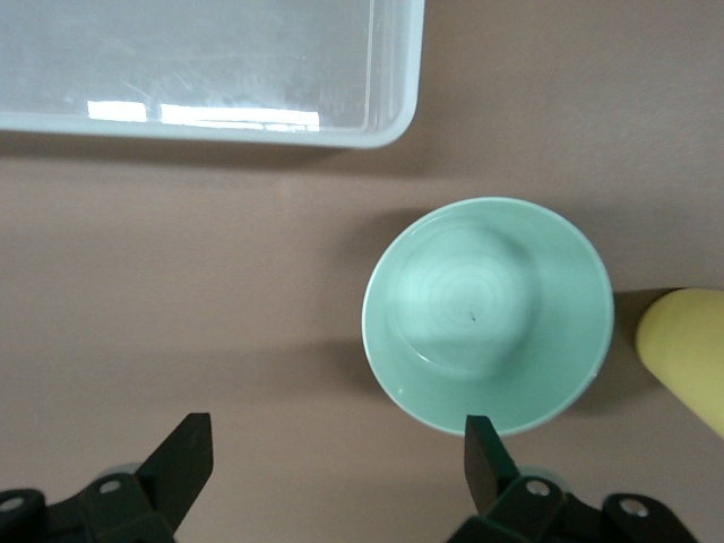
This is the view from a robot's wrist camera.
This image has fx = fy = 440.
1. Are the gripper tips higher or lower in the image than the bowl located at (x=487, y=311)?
Lower.
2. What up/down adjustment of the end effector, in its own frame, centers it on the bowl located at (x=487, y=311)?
Up: 3.5 cm.
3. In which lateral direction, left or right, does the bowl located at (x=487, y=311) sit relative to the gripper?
Right.
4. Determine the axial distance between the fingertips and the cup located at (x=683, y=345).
~5.0 cm.
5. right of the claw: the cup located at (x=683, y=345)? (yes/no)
Yes.
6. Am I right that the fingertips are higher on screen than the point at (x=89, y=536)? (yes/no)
Yes.
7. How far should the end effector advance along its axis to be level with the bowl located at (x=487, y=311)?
~8.8 cm.
